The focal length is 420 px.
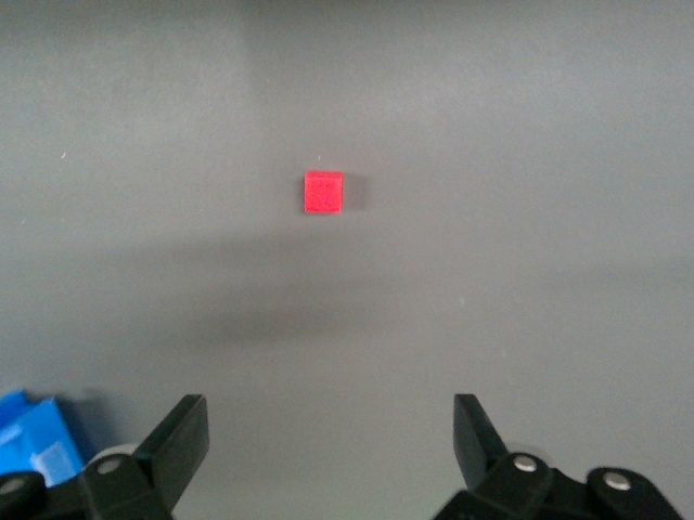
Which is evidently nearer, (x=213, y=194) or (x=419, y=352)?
(x=213, y=194)

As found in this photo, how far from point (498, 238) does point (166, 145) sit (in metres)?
0.36

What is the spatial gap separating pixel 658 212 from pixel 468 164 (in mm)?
208

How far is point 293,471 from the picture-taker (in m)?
0.55

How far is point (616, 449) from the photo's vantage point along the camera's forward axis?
52.4 centimetres

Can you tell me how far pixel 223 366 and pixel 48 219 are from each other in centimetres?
25.4

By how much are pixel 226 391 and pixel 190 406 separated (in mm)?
405

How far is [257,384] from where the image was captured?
510 mm

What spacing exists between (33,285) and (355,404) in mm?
402

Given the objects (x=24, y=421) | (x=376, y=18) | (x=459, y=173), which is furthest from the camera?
(x=24, y=421)

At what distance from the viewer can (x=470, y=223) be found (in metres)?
0.44

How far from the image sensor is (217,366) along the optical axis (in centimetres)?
50.5

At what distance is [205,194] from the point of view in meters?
0.44

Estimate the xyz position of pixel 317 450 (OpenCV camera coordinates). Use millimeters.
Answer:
(-42, 243, 537)

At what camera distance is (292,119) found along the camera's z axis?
1.369 feet

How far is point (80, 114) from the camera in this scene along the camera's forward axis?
1.382ft

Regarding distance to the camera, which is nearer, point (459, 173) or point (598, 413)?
point (459, 173)

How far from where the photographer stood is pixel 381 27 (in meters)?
0.39

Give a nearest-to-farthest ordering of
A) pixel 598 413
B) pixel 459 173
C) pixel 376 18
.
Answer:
pixel 376 18, pixel 459 173, pixel 598 413

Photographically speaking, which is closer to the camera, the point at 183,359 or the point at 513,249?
the point at 513,249

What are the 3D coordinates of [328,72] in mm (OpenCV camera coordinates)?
(-21, -183, 403)

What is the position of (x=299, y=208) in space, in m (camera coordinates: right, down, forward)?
(-0.053, -0.056, 0.444)

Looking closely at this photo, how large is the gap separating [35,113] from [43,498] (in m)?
0.46
